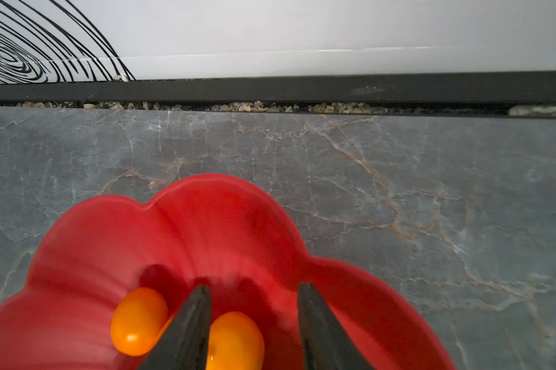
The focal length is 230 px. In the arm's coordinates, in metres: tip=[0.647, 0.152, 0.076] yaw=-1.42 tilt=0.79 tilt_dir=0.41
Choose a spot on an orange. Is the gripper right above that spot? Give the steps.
Orange: pixel (142, 310)
Going straight down, the gripper lands at: (267, 280)
Gap right in the picture ≈ -0.074 m
Gap up in the picture ≈ -0.017 m
Picture right, in the arm's axes = (cos(yaw), sin(yaw)) = (cos(-1.42), sin(-1.42)) = (0.150, -0.989)
Picture up, in the arm's axes = (-sin(yaw), cos(yaw)) = (0.989, 0.150)
Move = gap right × picture right + gap up × picture up = -0.074 × (0.150, -0.989) + (-0.017) × (0.989, 0.150) = (-0.028, 0.071) m
New position = tip + move = (0.647, 0.152) + (-0.028, 0.071) = (0.619, 0.223) m
Distance to move = √((-0.028)² + 0.071²) = 0.076 m
Lined up (within 0.02 m)? 0.076 ≥ 0.02, so no
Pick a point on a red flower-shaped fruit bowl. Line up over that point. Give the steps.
Red flower-shaped fruit bowl: pixel (212, 233)
Going straight down, the gripper lands at: (267, 280)
Gap right in the picture ≈ -0.029 m
Gap up in the picture ≈ 0.024 m
Picture right, in the arm's axes = (cos(yaw), sin(yaw)) = (cos(-1.42), sin(-1.42)) = (0.150, -0.989)
Picture up, in the arm's axes = (-sin(yaw), cos(yaw)) = (0.989, 0.150)
Move = gap right × picture right + gap up × picture up = -0.029 × (0.150, -0.989) + 0.024 × (0.989, 0.150) = (0.019, 0.032) m
New position = tip + move = (0.647, 0.152) + (0.019, 0.032) = (0.666, 0.184) m
Distance to move = √(0.019² + 0.032²) = 0.037 m
Lined up to begin with (within 0.02 m)? 0.037 ≥ 0.02, so no
